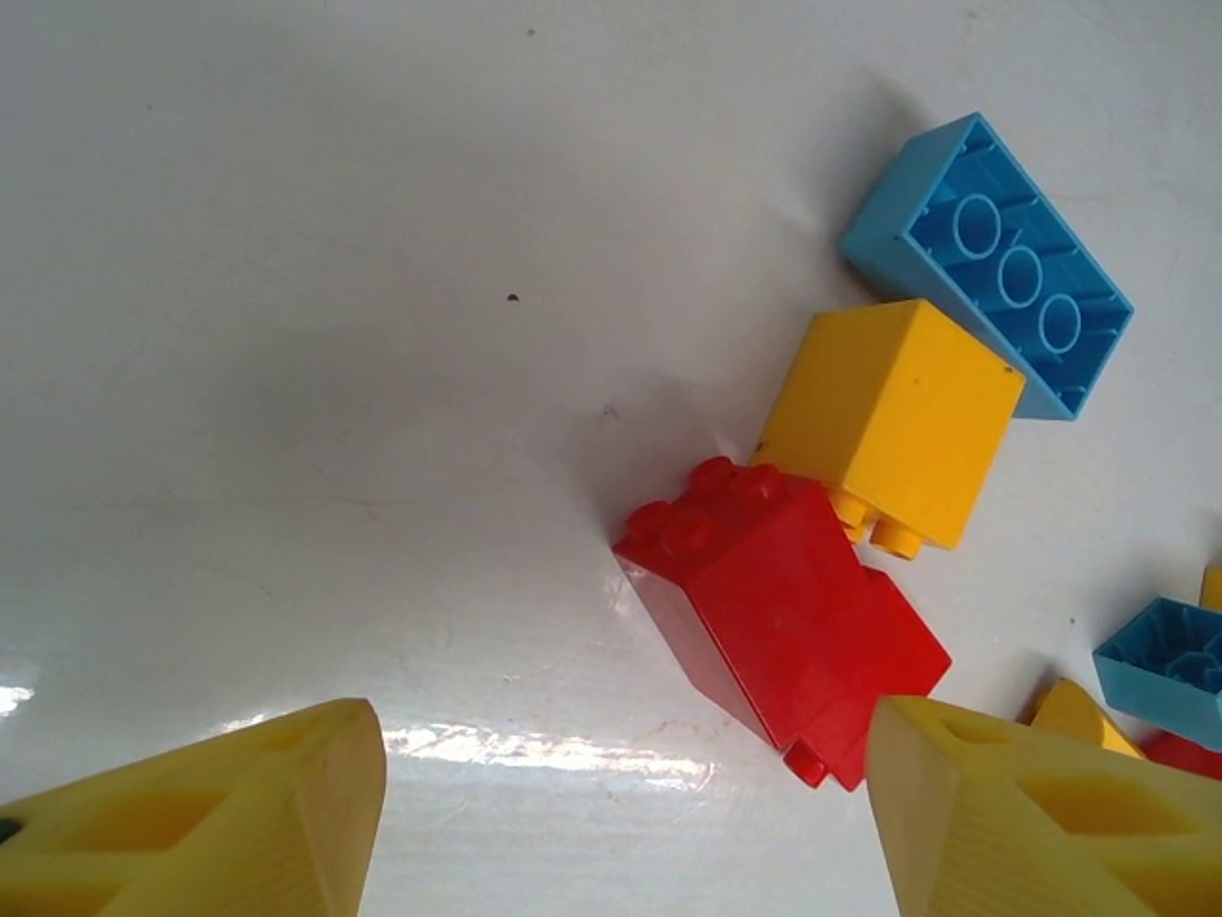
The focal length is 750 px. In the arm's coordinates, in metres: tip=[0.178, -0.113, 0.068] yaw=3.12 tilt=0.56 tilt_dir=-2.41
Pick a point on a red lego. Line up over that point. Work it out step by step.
Red lego: pixel (783, 612)
Spot straight below the gripper: (503, 620)
Error right in the image ≈ 0.041 m
Error up in the image ≈ 0.005 m
Image right, in the arm's axes = (cos(yaw), sin(yaw)) = (cos(3.12), sin(3.12)) = (-1.000, 0.022)
Image up, in the arm's axes = (-sin(yaw), cos(yaw)) = (-0.022, -1.000)
Move = error right × image right + error up × image up = 0.041 × (-1.000, 0.022) + 0.005 × (-0.022, -1.000) = (-0.041, -0.004) m
New position = tip + move = (0.178, -0.113) + (-0.041, -0.004) = (0.137, -0.117) m
Length of the move = √((-0.041)² + (-0.004)²) = 0.041 m
Lined up before the move (within 0.02 m)? 0.041 ≥ 0.02, so no
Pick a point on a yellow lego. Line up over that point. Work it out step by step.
Yellow lego: pixel (894, 421)
Spot straight below the gripper: (503, 620)
Error right in the image ≈ 0.065 m
Error up in the image ≈ 0.037 m
Image right, in the arm's axes = (cos(yaw), sin(yaw)) = (cos(3.12), sin(3.12)) = (-1.000, 0.022)
Image up, in the arm's axes = (-sin(yaw), cos(yaw)) = (-0.022, -1.000)
Move = error right × image right + error up × image up = 0.065 × (-1.000, 0.022) + 0.037 × (-0.022, -1.000) = (-0.066, -0.036) m
New position = tip + move = (0.178, -0.113) + (-0.066, -0.036) = (0.112, -0.149) m
Length of the move = √((-0.066)² + (-0.036)²) = 0.075 m
Lined up before the move (within 0.02 m)? 0.075 ≥ 0.02, so no
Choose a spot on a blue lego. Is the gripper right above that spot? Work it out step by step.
Blue lego: pixel (993, 258)
Spot straight below the gripper: (503, 620)
Error right in the image ≈ 0.102 m
Error up in the image ≈ 0.070 m
Image right, in the arm's axes = (cos(yaw), sin(yaw)) = (cos(3.12), sin(3.12)) = (-1.000, 0.022)
Image up, in the arm's axes = (-sin(yaw), cos(yaw)) = (-0.022, -1.000)
Move = error right × image right + error up × image up = 0.102 × (-1.000, 0.022) + 0.070 × (-0.022, -1.000) = (-0.104, -0.068) m
New position = tip + move = (0.178, -0.113) + (-0.104, -0.068) = (0.074, -0.181) m
Length of the move = √((-0.104)² + (-0.068)²) = 0.124 m
Lined up (within 0.02 m)? 0.124 ≥ 0.02, so no
